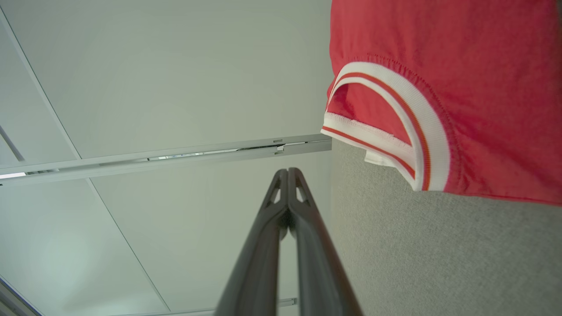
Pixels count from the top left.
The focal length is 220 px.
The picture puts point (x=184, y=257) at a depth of one hundred eight centimetres.
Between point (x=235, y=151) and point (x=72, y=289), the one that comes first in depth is point (x=235, y=151).
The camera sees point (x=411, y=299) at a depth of twenty-two centimetres.
